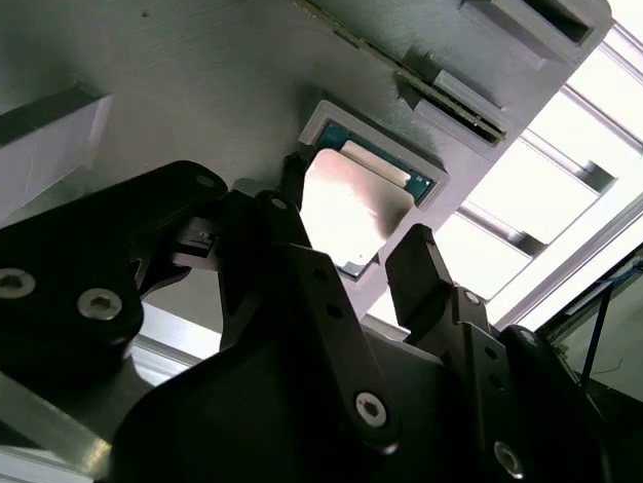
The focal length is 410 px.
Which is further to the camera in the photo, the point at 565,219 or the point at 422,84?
the point at 565,219

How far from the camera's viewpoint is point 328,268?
96 millimetres

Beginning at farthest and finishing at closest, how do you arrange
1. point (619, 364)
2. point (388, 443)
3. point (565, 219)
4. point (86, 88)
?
point (619, 364), point (565, 219), point (86, 88), point (388, 443)

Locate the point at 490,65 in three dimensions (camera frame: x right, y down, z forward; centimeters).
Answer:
(6.0, -6.2, 14.3)

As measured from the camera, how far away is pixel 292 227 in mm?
111

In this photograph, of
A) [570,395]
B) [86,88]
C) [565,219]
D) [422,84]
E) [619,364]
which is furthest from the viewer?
[619,364]

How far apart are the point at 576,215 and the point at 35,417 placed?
0.204m

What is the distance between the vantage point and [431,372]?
89mm

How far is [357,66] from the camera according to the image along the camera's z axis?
0.470 ft

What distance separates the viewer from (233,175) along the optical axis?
6.55 inches

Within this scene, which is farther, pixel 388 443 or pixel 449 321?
pixel 449 321

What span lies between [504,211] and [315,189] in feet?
0.290

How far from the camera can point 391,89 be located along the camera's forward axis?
14.7 cm

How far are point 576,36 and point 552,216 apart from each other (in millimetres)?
87

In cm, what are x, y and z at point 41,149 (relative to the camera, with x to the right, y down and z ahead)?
(-8.6, -2.8, 12.4)

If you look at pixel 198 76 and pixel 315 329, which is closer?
pixel 315 329

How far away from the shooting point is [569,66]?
0.143m

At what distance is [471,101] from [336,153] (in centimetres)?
4.8

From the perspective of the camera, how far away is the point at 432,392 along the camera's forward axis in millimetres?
83

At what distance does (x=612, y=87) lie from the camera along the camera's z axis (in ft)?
0.500

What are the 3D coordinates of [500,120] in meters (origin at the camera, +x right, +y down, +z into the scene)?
(0.058, -0.039, 0.131)

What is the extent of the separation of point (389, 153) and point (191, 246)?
80 mm

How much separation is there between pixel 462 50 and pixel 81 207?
12.8 centimetres
